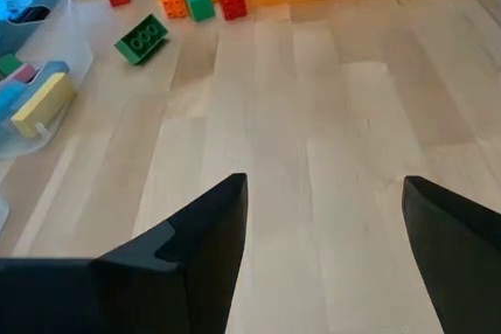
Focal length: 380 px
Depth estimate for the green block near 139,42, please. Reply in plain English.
About 0.458 m.
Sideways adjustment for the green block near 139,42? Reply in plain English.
0.184 m to the left to line up with the green block near 139,42.
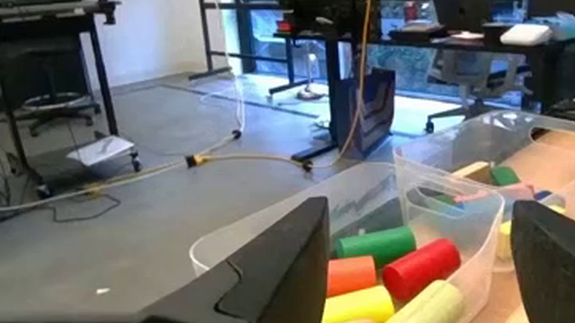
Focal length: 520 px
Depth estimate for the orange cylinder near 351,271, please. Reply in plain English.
About 0.378 m.
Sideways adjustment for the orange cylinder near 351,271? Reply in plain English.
0.018 m to the left to line up with the orange cylinder near 351,271.
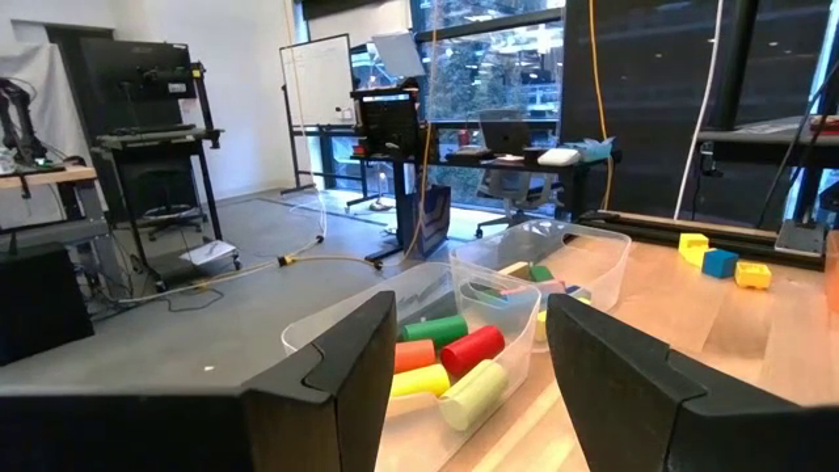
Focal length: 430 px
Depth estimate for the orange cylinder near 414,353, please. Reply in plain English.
About 0.378 m.
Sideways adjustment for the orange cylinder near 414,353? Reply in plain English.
0.018 m to the left to line up with the orange cylinder near 414,353.
